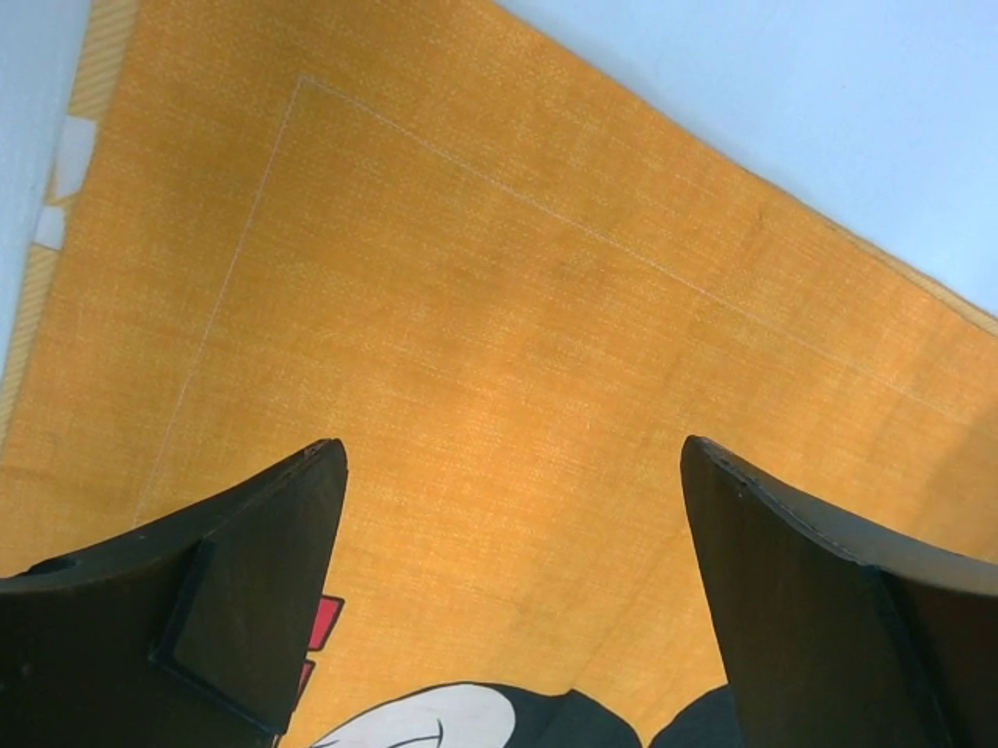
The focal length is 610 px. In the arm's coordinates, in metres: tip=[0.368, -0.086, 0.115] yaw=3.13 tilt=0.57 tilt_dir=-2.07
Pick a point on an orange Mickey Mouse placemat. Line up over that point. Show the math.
Orange Mickey Mouse placemat: at (385, 226)
Where the gripper would land: (442, 338)
Error right in the image ≈ -0.018 m
Error up in the image ≈ 0.043 m
Image right, in the arm's axes = (cos(yaw), sin(yaw)) = (cos(3.13), sin(3.13)) = (-1.000, 0.012)
Image up, in the arm's axes = (-sin(yaw), cos(yaw)) = (-0.012, -1.000)
Move = error right · image right + error up · image up = -0.018 · (-1.000, 0.012) + 0.043 · (-0.012, -1.000) = (0.017, -0.043) m
Target = tip + move = (0.368, -0.086) + (0.017, -0.043) = (0.385, -0.129) m
Length of the move = √(0.017² + (-0.043)²) = 0.046 m
Lined up to begin with (within 0.02 m)? 0.046 ≥ 0.02, so no
